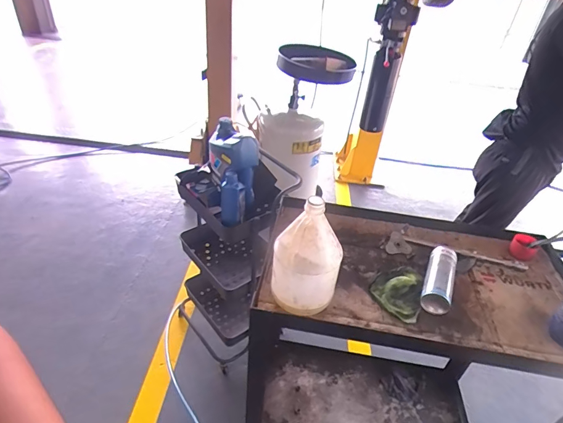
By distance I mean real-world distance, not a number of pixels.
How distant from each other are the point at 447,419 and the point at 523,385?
1.310 feet

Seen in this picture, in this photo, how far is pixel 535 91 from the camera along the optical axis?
128.9 cm

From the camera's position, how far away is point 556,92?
1.251 m

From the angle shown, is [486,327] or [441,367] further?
[441,367]

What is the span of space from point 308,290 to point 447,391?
108.1 cm

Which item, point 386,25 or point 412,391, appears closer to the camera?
point 412,391

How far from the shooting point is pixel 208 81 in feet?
7.564

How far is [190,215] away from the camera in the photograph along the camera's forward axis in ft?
7.683

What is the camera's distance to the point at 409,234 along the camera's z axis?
1.050 m

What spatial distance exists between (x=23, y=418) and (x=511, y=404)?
1.768 metres

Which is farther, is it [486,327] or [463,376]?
[463,376]

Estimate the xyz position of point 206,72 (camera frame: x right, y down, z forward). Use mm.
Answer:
(-473, -879, 2295)

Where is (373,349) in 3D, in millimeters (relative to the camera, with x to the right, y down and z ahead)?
(399, 596, 1566)

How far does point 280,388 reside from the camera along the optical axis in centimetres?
142.9

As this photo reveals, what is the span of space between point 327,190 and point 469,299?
183.8 centimetres

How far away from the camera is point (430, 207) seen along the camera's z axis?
2.484 metres

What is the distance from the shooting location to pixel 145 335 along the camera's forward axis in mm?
1624

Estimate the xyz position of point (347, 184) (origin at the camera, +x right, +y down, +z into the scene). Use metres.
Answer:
(0.500, -0.206, 2.749)

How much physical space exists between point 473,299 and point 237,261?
2.960ft

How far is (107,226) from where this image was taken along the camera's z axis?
2232 millimetres

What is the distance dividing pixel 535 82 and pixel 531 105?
0.081 meters

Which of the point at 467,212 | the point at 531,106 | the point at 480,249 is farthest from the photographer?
the point at 467,212

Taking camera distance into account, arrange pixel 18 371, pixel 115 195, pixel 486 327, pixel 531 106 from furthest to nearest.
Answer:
1. pixel 115 195
2. pixel 531 106
3. pixel 486 327
4. pixel 18 371
